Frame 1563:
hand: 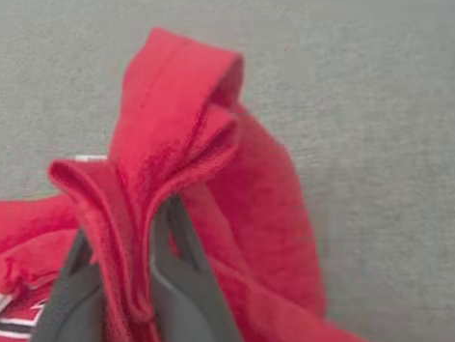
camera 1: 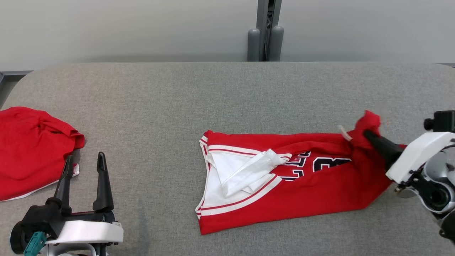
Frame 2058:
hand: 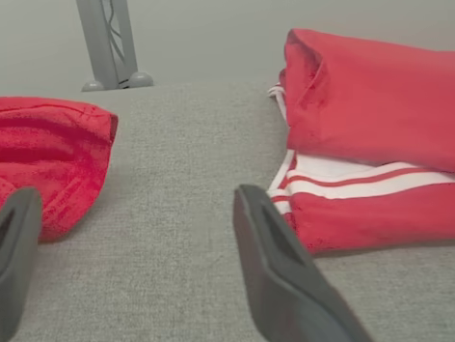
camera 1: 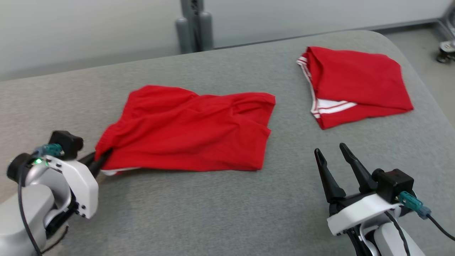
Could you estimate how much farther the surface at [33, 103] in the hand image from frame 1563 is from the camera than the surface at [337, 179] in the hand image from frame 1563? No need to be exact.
Approx. 88 mm

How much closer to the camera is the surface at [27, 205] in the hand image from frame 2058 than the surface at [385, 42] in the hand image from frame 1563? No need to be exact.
121 mm

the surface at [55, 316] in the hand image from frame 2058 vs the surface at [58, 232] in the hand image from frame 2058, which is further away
The surface at [58, 232] in the hand image from frame 2058

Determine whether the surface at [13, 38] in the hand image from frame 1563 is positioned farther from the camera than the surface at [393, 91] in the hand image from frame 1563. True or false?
True

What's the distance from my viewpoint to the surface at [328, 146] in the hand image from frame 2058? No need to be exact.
Approx. 261 mm

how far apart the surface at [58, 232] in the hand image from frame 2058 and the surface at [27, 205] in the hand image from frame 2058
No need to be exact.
Approx. 157 mm

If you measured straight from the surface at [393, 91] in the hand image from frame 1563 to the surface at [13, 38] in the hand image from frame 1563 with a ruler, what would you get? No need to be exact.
Approx. 271 mm

